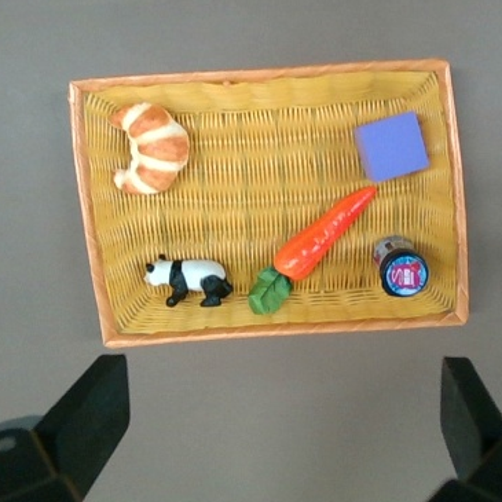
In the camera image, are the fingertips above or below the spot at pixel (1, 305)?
Below
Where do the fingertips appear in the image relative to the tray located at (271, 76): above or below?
Below
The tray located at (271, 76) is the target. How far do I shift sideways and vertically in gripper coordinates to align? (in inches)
1.5 inches left, 5.6 inches up
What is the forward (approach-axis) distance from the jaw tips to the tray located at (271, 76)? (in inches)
About 15.8 inches
